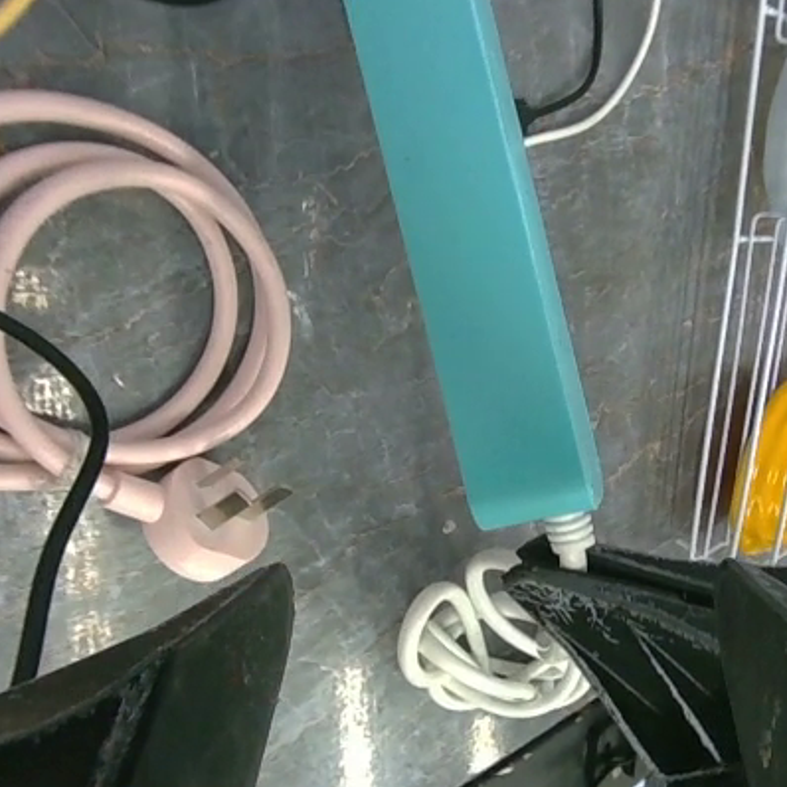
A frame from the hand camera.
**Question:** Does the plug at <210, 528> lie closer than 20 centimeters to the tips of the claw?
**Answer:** Yes

